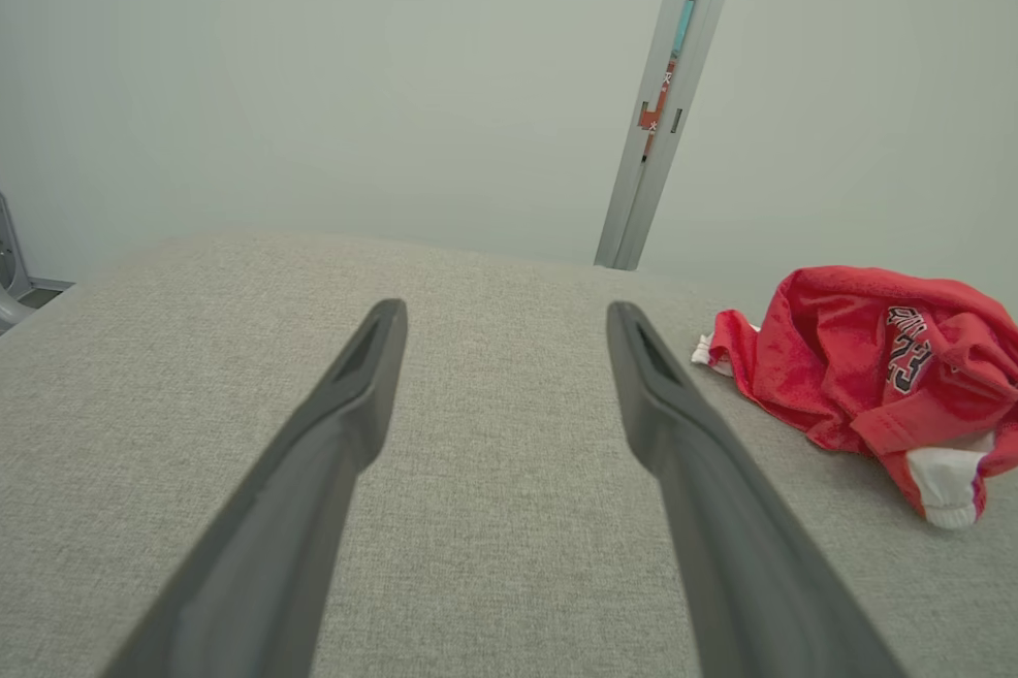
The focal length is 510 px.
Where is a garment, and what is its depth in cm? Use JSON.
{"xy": [891, 361], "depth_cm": 28.1}
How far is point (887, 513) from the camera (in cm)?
26.8
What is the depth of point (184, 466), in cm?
23.7
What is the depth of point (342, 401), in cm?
7.9
